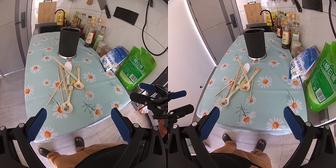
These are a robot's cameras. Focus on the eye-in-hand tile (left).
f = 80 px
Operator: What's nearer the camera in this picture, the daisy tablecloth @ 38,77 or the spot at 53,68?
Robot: The daisy tablecloth @ 38,77.
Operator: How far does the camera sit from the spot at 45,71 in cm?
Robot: About 34.4 centimeters.
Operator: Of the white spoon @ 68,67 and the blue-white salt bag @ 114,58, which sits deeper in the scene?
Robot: The blue-white salt bag.
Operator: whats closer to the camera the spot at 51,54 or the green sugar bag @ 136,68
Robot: The green sugar bag @ 136,68.
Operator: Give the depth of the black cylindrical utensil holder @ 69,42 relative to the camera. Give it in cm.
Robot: About 35.7 centimeters.
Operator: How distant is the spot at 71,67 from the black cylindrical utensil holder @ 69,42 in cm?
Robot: About 13.1 centimeters.
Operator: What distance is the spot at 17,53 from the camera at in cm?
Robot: About 99.0 centimeters.
